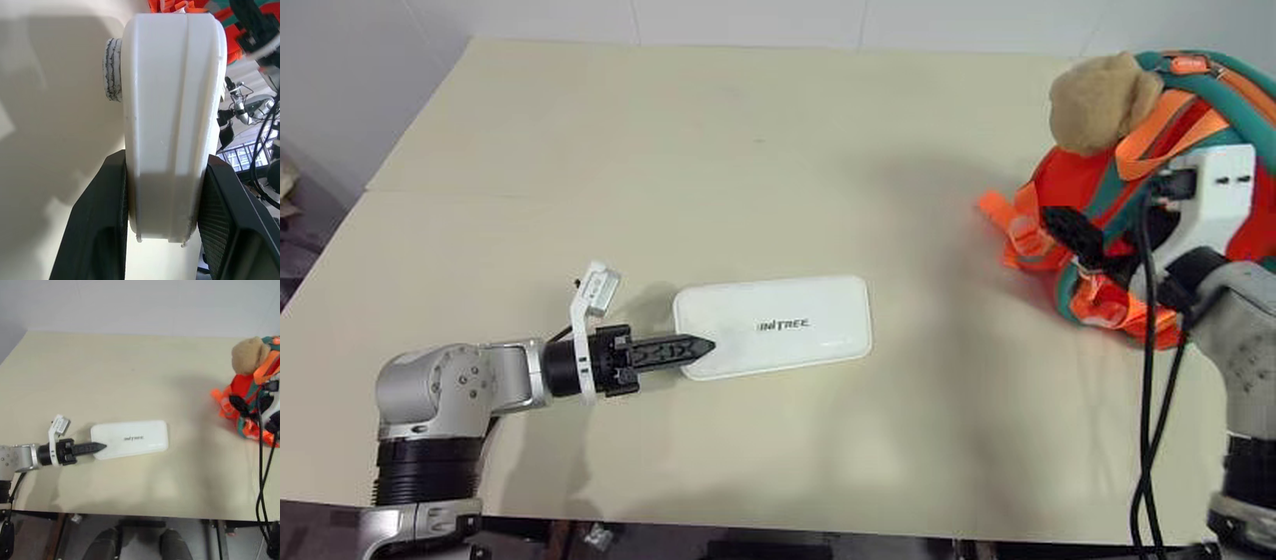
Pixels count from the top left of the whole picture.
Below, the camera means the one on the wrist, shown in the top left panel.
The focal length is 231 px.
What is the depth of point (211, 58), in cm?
6.2
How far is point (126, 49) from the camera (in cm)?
6.4
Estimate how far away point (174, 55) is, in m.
0.06
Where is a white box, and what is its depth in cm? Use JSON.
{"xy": [171, 117], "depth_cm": 6.4}
